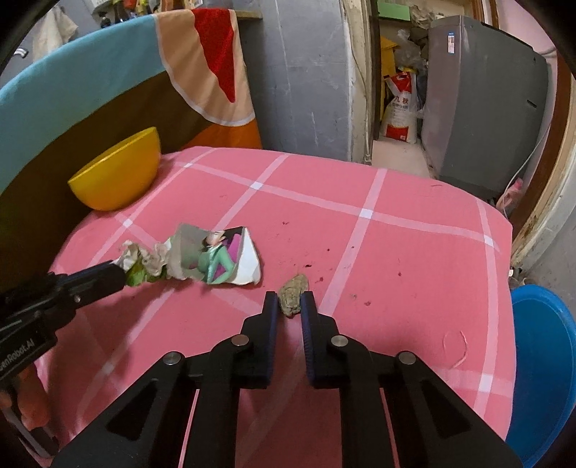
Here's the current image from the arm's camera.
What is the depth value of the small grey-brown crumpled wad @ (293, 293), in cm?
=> 12.1 centimetres
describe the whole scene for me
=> A black gripper reaches over a table with a pink cover marked by pale lines, with its jaws around a small crumpled wad. A crumpled, colorful wrapper-like item is on the left, near a second black gripper, and a yellow bowl sits behind it. A striped cloth, a grey cabinet or fridge, a doorway and a blue plastic container are around the table.
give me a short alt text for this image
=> Robot gripper at a small wad on a pink table
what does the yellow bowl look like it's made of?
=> It looks like plastic.
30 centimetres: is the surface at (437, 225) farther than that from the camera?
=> No
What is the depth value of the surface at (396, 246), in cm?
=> 13.2 centimetres
